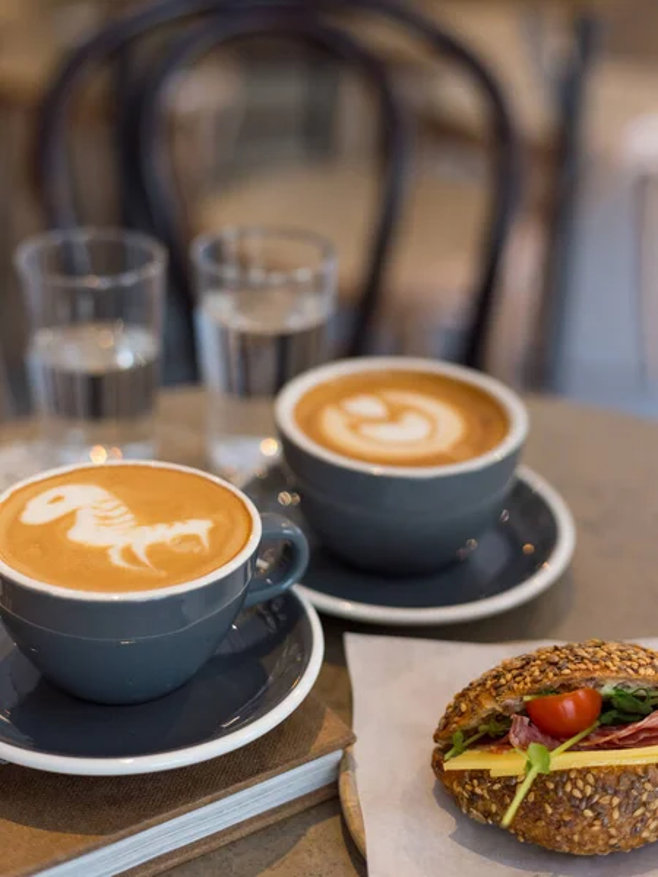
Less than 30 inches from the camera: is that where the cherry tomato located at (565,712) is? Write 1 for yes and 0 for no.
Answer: 1
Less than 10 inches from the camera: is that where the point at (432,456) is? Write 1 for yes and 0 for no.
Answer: 0
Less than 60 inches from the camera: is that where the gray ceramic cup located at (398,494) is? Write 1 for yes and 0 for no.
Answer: 1
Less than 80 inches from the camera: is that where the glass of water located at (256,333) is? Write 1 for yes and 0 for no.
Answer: 1
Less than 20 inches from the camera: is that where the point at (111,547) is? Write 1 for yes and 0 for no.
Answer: 0
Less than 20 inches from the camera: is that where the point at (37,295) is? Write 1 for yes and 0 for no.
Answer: 0
